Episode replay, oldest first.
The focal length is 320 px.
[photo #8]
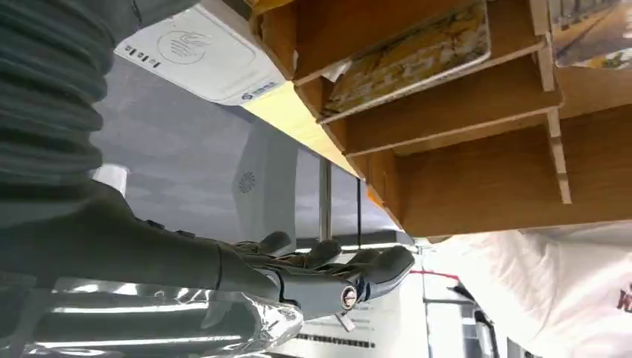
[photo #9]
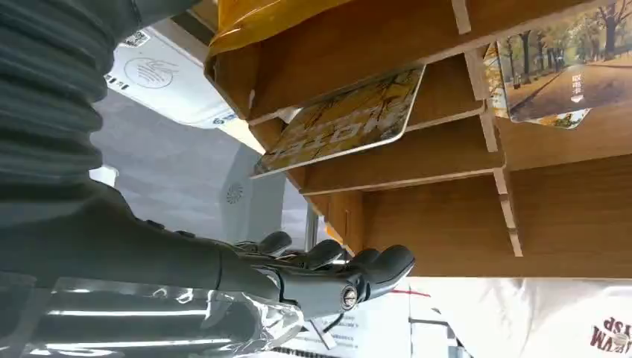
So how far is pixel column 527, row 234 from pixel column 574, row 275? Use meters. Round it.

0.03

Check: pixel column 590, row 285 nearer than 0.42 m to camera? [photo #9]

No.

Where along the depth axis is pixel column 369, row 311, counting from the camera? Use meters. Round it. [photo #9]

4.29

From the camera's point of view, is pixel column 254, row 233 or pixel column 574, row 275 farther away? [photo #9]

pixel column 254, row 233

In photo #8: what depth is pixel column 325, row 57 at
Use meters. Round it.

0.14

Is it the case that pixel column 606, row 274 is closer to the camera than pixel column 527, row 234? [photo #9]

Yes.

